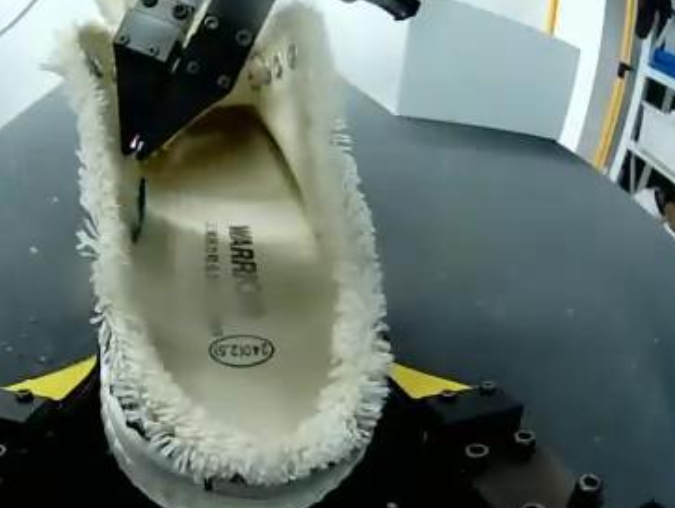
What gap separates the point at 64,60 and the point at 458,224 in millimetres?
217

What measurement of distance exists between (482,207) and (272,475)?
23.6cm

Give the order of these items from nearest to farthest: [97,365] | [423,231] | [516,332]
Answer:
[97,365]
[516,332]
[423,231]

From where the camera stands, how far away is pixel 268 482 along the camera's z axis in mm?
68

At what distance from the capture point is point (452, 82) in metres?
0.406

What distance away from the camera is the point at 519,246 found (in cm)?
22.7

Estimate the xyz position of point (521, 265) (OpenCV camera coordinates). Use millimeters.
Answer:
(107, 8, 210)

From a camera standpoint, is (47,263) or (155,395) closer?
(155,395)

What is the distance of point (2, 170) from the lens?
0.193 meters

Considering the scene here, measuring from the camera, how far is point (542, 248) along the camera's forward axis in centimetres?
23.1

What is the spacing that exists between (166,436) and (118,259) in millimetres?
43

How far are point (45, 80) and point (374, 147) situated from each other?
1.473 metres

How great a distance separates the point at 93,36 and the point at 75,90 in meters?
0.028

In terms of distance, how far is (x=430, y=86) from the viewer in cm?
40.2

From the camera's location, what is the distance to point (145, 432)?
67 mm

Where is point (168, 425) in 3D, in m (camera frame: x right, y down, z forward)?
(-0.032, 0.035, 0.069)

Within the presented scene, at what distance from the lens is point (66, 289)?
0.129 m

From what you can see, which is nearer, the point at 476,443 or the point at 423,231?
the point at 476,443

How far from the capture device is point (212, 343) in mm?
105

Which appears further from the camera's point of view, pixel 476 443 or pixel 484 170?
pixel 484 170

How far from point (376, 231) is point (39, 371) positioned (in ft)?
0.556

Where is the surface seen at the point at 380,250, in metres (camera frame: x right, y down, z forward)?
(0.022, -0.002, 0.197)

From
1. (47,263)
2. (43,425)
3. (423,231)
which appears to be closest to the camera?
(43,425)
